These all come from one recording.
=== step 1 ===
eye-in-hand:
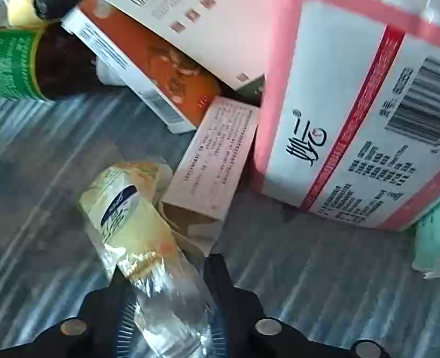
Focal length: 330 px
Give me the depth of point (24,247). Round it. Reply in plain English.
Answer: That's 0.14 m.
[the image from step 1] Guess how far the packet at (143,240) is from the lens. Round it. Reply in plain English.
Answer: The camera is 0.11 m from the packet at (143,240).
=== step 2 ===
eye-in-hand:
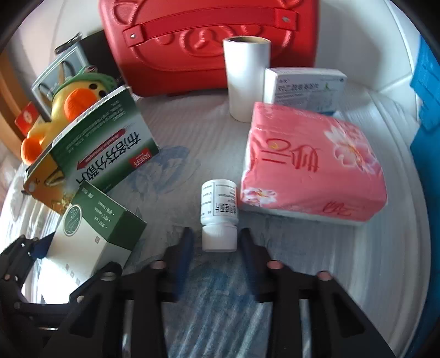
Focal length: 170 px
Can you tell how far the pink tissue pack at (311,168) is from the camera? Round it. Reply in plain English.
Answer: The pink tissue pack at (311,168) sits about 0.09 m away.
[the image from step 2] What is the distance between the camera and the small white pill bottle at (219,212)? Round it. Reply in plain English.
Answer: I'd say 0.11 m.
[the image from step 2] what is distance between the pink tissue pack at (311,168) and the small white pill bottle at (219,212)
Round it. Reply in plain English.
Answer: About 0.07 m, straight-line.
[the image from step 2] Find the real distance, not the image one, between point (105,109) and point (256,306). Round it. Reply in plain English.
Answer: Approximately 0.19 m.
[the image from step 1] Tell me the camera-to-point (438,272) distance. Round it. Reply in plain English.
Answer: Around 0.13 m.
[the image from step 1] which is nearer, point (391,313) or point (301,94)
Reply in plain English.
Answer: Looks like point (301,94).
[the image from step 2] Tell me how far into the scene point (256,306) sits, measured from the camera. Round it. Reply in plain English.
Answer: 0.10 m.
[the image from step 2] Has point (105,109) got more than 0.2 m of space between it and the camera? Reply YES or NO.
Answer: NO.
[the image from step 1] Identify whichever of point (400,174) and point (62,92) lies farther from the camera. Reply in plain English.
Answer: Point (62,92) is farther.
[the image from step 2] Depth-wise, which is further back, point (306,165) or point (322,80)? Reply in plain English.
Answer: I think point (322,80).
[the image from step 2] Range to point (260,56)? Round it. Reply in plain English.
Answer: Depth: 0.12 m.
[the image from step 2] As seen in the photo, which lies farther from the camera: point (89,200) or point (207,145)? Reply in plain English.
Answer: Farther: point (207,145)
